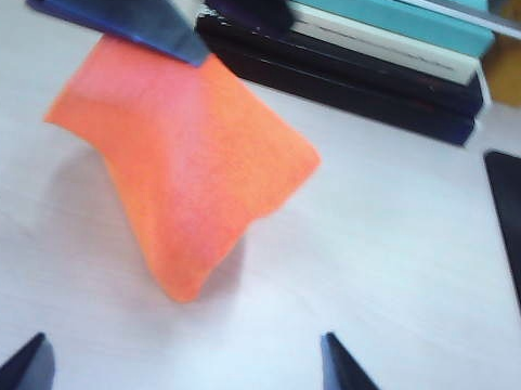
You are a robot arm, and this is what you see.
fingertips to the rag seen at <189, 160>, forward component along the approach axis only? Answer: 15.9 cm.
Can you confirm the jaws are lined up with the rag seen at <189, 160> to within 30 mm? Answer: No.
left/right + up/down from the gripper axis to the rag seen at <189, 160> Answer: 1.8 cm to the left, then 6.3 cm down.
